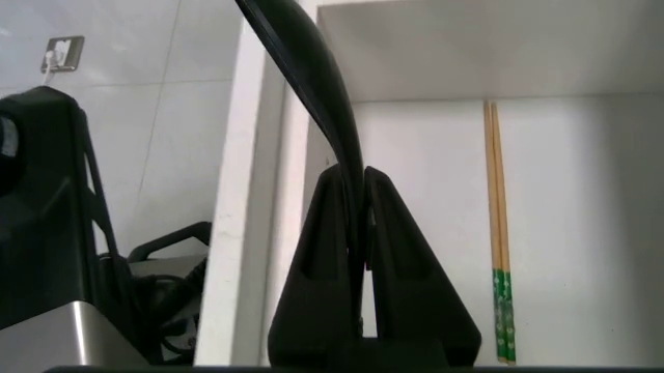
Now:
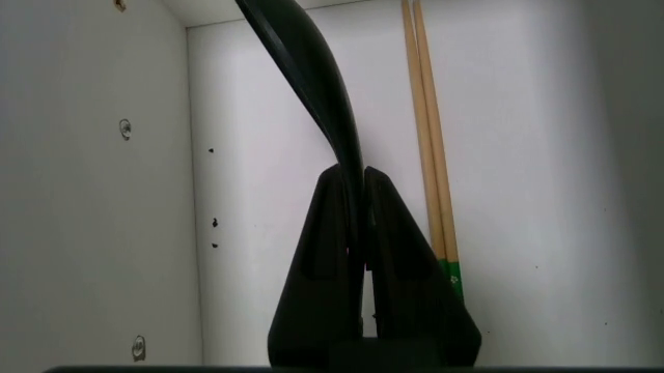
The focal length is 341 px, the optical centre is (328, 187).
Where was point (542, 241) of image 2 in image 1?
[569, 270]
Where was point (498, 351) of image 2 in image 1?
[534, 339]
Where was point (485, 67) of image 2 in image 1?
[537, 151]
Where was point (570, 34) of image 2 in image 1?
[598, 136]
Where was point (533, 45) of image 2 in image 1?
[572, 140]
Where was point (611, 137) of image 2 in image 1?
[623, 206]
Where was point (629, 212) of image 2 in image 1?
[634, 258]
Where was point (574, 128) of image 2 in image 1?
[597, 198]
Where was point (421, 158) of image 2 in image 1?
[489, 204]
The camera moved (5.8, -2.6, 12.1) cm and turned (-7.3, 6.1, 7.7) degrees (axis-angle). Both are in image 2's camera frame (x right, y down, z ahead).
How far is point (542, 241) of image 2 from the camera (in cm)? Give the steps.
Match in image 1: (569, 270)
Lens distortion: small
Corrected for the turn = (569, 270) rotated by (7.3, -6.1, -7.7) degrees = (520, 194)
Disparity in y = 194 - 241 = -47 px
Pixels from centre = 194 - 187 = 7 px
Depth = (focal length * move down - pixels from centre * move ahead) / disparity = (341 * (-2.6) - 7 * 12.1) / (-47) = (-886.6 - 84.7) / (-47) = -971.3 / (-47) = 20.7 cm
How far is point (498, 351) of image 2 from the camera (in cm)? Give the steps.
Match in image 1: (534, 339)
Lens distortion: small
Corrected for the turn = (534, 339) rotated by (7.3, -6.1, -7.7) degrees = (494, 259)
Disparity in y = 259 - 351 = -92 px
Pixels from centre = 259 - 187 = 72 px
Depth = (focal length * move down - pixels from centre * move ahead) / disparity = (341 * (-2.6) - 72 * 12.1) / (-92) = (-886.6 - 871.2) / (-92) = -1757.8 / (-92) = 19.1 cm
